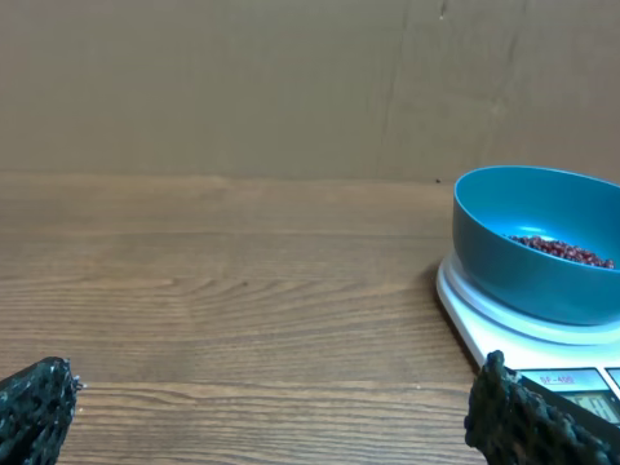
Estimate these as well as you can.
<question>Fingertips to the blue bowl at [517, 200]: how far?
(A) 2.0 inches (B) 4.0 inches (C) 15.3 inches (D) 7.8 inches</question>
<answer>C</answer>
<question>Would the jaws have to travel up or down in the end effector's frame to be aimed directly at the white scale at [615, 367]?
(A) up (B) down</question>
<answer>B</answer>
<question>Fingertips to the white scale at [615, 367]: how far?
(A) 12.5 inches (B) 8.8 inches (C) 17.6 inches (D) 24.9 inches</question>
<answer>A</answer>
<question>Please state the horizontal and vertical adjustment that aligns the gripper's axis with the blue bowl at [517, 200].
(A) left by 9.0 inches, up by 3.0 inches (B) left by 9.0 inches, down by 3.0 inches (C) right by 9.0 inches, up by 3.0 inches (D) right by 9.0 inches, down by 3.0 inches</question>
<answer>D</answer>
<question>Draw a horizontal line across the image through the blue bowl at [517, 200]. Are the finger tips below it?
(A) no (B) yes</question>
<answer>B</answer>
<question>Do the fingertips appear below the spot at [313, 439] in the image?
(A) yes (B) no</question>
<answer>B</answer>
